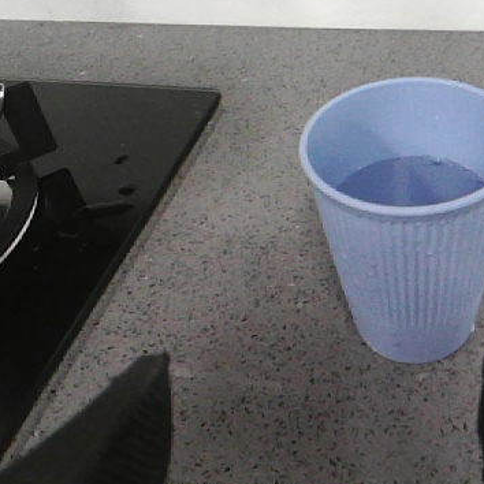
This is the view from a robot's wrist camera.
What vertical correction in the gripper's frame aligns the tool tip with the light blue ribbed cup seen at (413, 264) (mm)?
28 mm down.
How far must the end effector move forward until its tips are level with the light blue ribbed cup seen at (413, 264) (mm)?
117 mm.
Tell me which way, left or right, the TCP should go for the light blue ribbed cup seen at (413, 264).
Right.
